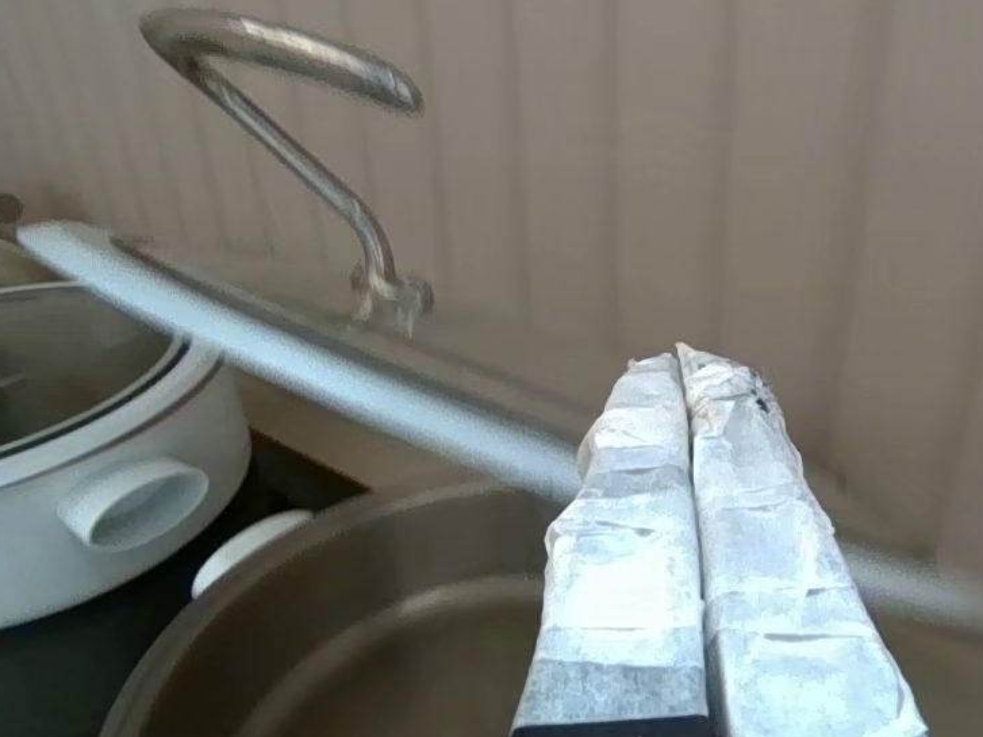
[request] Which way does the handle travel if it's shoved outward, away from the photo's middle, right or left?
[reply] Left.
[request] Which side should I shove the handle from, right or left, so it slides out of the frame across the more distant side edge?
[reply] Left.
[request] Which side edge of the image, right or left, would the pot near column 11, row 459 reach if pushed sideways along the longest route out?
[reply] Right.
